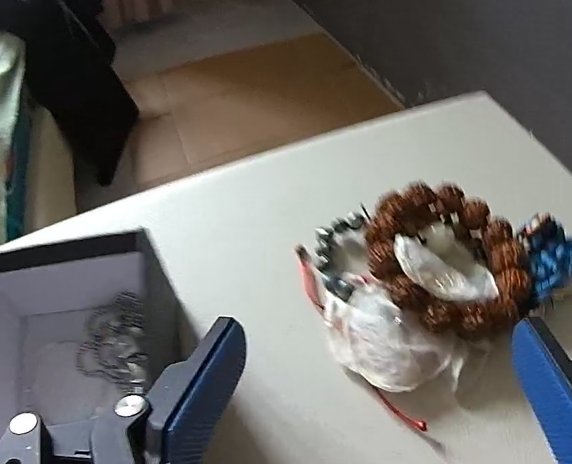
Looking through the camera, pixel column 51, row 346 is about 19 cm away.
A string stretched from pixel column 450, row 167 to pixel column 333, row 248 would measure 11 cm.
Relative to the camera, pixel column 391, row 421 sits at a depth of 17 cm.
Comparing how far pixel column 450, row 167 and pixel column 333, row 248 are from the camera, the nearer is pixel column 333, row 248.
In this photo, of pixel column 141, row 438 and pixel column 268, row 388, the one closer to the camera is pixel column 141, row 438.
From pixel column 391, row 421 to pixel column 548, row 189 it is 19 cm.
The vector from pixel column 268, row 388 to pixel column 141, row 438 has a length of 12 cm.
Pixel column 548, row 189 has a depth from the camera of 24 cm.
